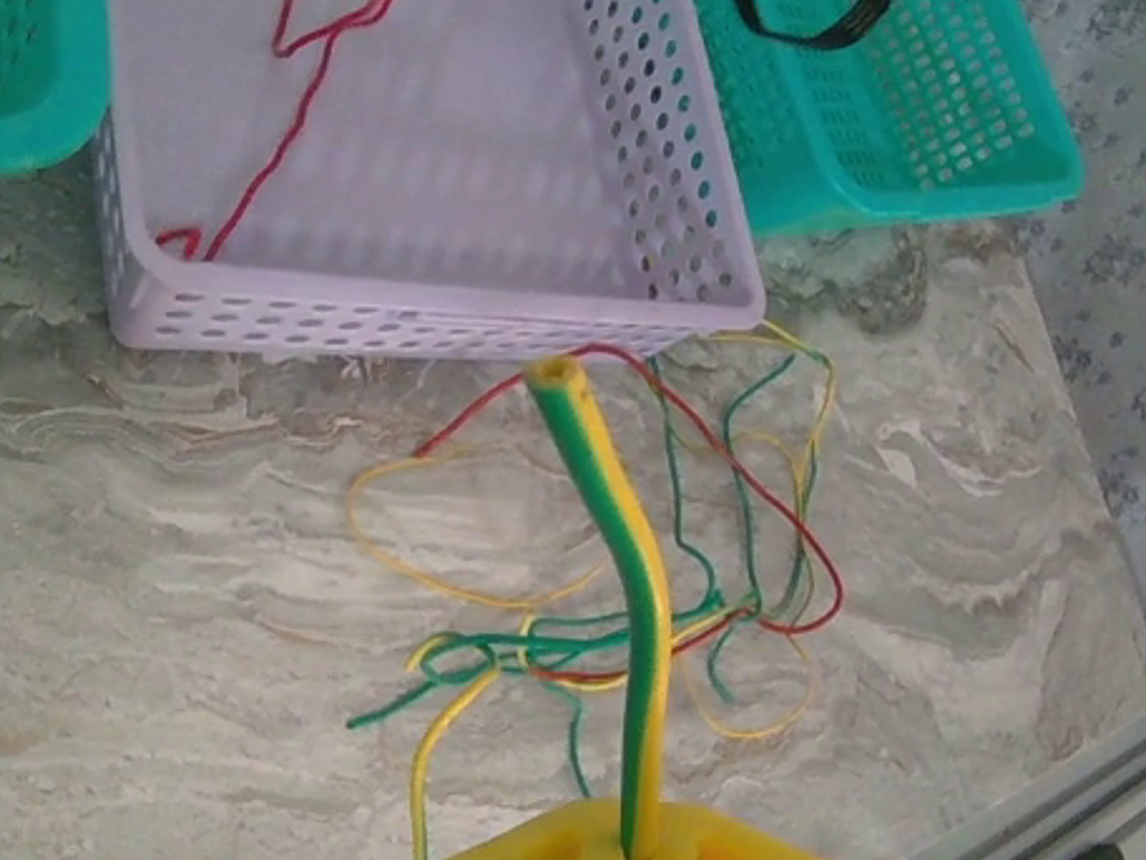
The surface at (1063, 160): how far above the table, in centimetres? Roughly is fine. 10
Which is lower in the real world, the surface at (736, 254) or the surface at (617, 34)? surface at (617, 34)
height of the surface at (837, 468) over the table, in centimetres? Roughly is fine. 0
